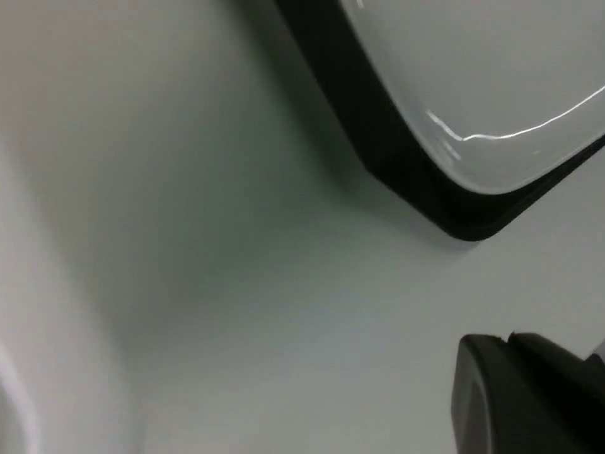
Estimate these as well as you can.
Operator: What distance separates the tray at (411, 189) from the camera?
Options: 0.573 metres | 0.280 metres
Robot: 0.280 metres
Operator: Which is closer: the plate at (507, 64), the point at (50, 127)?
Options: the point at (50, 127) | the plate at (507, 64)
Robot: the point at (50, 127)
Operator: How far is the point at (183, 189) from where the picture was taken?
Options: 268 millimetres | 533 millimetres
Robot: 268 millimetres
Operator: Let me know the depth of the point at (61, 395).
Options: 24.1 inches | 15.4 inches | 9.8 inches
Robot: 9.8 inches
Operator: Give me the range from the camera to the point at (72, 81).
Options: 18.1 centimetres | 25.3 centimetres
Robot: 25.3 centimetres
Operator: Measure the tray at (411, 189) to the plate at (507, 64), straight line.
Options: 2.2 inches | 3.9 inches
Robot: 3.9 inches
